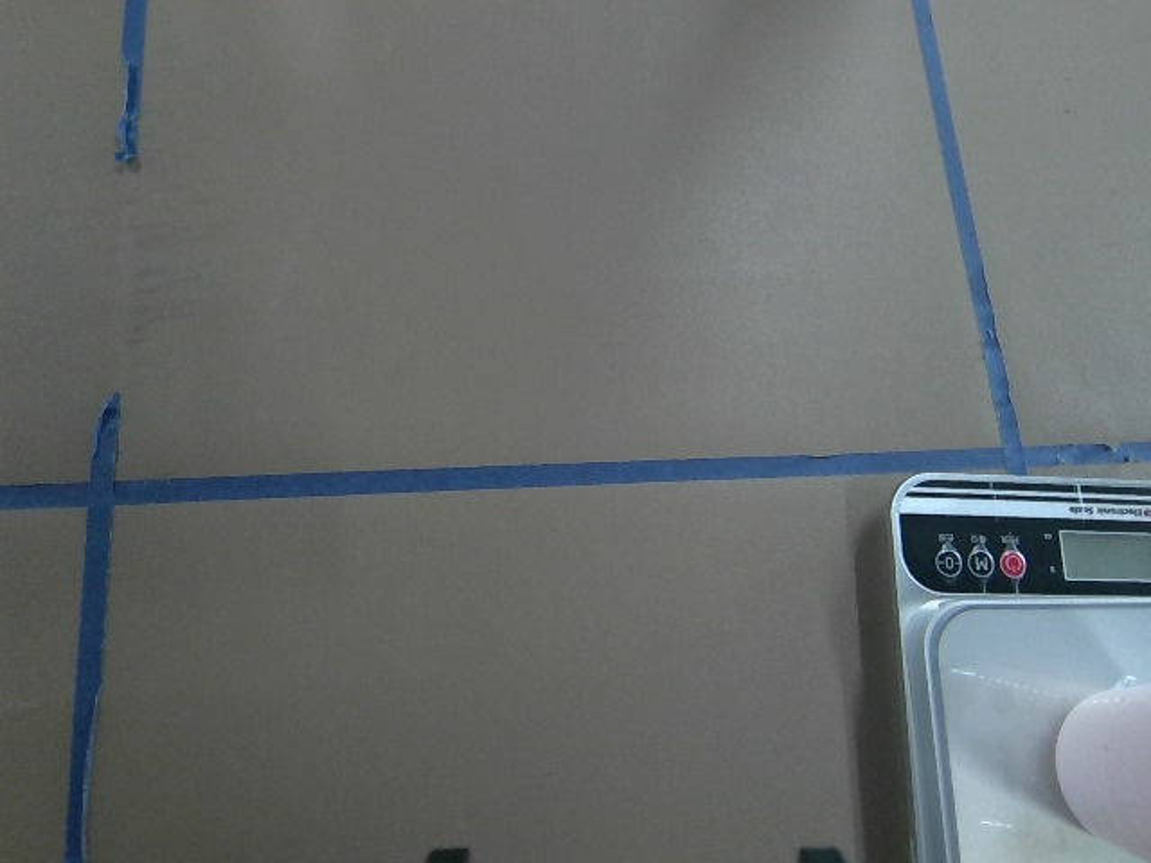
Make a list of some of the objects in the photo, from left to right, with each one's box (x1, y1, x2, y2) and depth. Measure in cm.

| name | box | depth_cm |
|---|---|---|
| blue tape strip | [0, 442, 1151, 511] | 39.0 |
| blue tape strip | [65, 396, 120, 863] | 33.9 |
| blue tape strip | [115, 0, 147, 164] | 37.7 |
| white electronic scale | [892, 475, 1151, 863] | 33.8 |
| pale pink object | [1056, 685, 1151, 861] | 29.2 |

